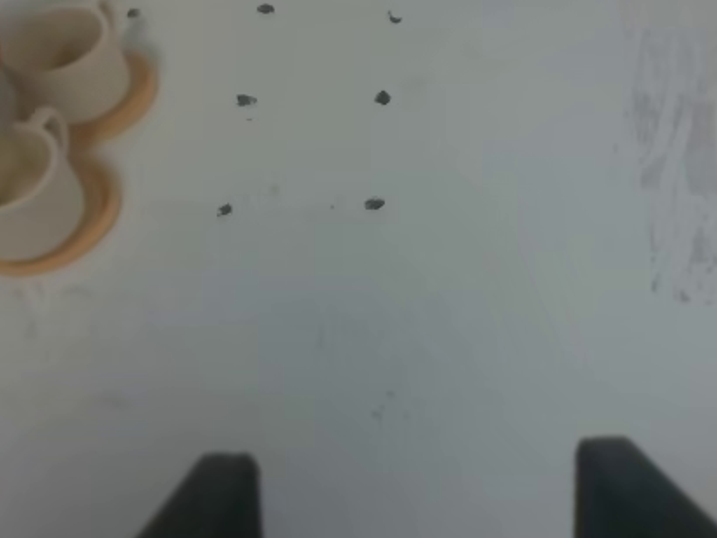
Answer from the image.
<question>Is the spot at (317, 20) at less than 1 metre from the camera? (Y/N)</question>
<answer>Y.</answer>
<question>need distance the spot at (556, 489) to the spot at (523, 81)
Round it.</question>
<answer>22 centimetres.</answer>
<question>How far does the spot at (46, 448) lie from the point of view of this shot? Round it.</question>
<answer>43 centimetres.</answer>
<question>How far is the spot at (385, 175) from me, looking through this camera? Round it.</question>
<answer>49 centimetres.</answer>
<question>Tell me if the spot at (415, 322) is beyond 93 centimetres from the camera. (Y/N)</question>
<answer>N.</answer>
